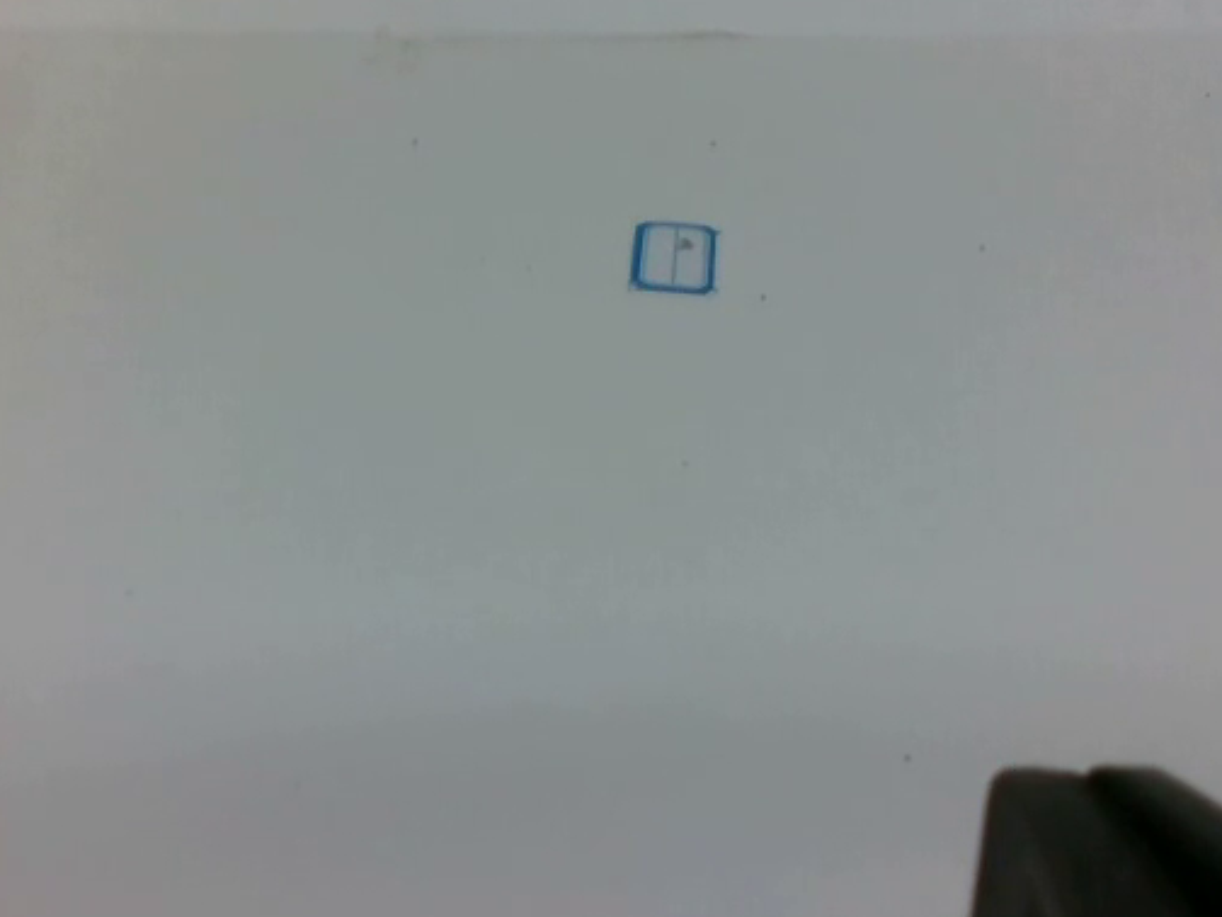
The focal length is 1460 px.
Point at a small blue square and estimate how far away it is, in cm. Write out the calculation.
Pixel: (675, 258)
Edges: (633, 253), (715, 261)
Apparent size = sqrt((715 - 633)^2 + (261 - 253)^2) = 82 px
Real size ≈ 2.0 cm
Depth = focal length * real size / apparent size = 1460 * 2.0 / 82 = 35.6 cm
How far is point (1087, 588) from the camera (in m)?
0.283
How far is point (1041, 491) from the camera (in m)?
0.301
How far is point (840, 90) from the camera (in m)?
0.412
